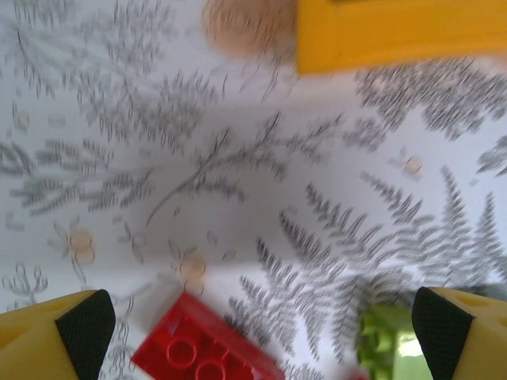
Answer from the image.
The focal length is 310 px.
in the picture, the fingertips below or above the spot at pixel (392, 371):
Above.
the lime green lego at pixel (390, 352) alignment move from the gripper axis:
Right: 5.5 centimetres / down: 4.6 centimetres.
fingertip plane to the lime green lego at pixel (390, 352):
1.7 centimetres.
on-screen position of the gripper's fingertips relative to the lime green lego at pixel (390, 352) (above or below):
Above.
